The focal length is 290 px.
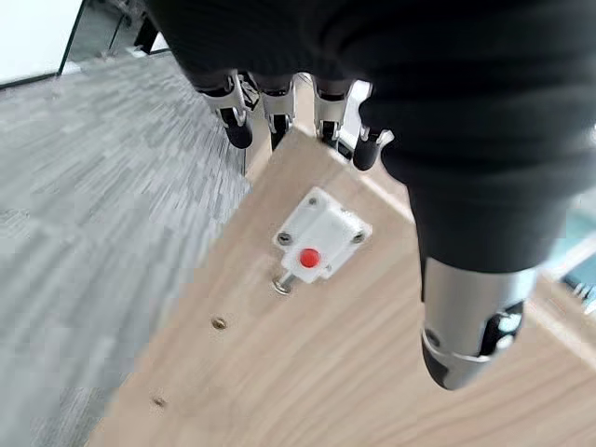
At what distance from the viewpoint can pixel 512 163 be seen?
0.05 meters

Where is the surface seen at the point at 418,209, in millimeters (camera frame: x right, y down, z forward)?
(24, -6, 62)

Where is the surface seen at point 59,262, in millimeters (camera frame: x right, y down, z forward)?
(-718, 70, 852)

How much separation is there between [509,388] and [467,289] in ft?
0.44

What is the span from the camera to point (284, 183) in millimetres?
144

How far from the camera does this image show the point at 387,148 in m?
0.06

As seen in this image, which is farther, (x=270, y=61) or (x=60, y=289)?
(x=60, y=289)

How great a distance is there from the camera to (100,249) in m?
0.97

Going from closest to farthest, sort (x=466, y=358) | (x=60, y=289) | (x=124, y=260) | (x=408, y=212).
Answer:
(x=466, y=358) < (x=408, y=212) < (x=60, y=289) < (x=124, y=260)

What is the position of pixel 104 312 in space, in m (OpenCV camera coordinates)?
(-0.569, 0.211, 0.831)

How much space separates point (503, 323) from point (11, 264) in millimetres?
1081

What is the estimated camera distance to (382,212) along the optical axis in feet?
0.44

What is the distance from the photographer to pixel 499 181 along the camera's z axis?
47mm

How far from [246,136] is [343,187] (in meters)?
0.06

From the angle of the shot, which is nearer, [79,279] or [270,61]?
[270,61]

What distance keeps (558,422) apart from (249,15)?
22.5 centimetres

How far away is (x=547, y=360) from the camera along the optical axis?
0.14 m

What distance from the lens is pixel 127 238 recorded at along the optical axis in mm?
1059

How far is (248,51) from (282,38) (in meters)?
0.01

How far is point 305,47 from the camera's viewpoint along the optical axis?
6.6 centimetres

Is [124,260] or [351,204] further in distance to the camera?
[124,260]

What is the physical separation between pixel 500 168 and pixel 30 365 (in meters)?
0.92

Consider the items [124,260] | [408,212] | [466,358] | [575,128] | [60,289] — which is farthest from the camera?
[124,260]
